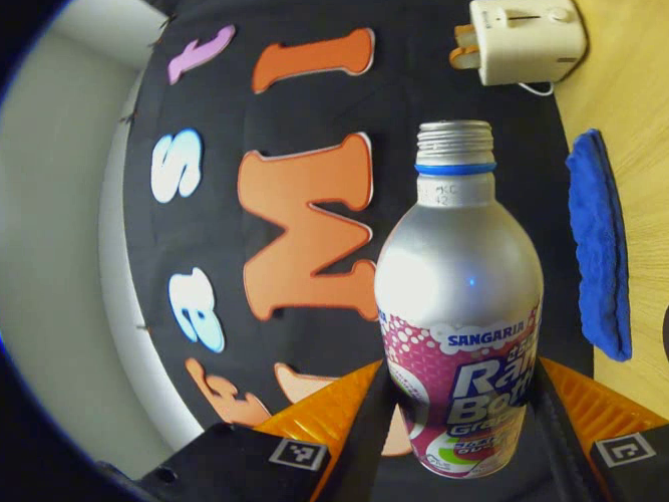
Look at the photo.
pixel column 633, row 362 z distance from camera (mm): 245
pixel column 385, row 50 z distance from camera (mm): 523
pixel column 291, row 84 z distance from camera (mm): 604
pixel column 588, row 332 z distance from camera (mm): 351
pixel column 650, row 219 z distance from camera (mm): 203
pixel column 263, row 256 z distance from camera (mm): 629
